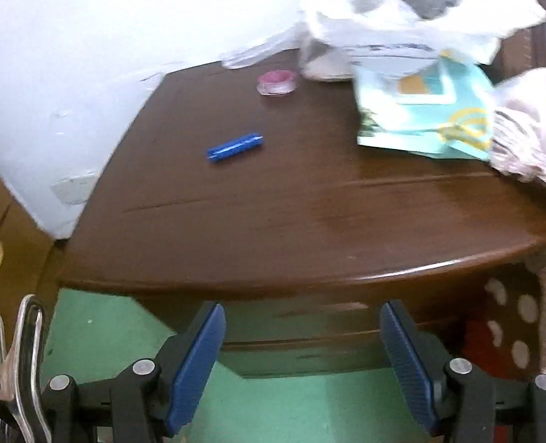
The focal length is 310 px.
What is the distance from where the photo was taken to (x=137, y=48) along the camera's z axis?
0.432 m

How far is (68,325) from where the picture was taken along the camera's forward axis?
77.4 cm

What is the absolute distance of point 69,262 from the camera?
0.750ft

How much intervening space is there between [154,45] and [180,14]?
0.072 metres

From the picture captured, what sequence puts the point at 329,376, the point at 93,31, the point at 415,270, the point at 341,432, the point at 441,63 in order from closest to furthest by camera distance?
the point at 415,270 < the point at 441,63 < the point at 93,31 < the point at 341,432 < the point at 329,376

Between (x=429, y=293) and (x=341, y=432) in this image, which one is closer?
(x=429, y=293)

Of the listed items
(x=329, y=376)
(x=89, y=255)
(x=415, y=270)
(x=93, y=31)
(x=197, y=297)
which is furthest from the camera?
(x=329, y=376)

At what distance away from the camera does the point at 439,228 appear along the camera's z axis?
0.189m

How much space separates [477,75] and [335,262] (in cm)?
25.0

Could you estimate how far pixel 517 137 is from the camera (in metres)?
0.201

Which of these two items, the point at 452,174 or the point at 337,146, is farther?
the point at 337,146

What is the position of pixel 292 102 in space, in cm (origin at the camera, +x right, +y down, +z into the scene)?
(1.9, -13.0, 31.9)

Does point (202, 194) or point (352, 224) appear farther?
point (202, 194)

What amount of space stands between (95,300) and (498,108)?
1033 mm

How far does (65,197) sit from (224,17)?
24.76 inches

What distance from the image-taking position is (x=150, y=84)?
48.8cm

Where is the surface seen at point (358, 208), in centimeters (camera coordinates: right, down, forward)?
(6.0, -0.9, 21.0)

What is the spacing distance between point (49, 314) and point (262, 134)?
97.5 cm

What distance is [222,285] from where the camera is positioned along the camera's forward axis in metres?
0.194

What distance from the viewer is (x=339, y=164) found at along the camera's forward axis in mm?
241

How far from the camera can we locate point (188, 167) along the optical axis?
0.276 m

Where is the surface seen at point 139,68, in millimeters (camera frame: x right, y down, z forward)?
(-243, -269, 461)

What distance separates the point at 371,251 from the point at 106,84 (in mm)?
552
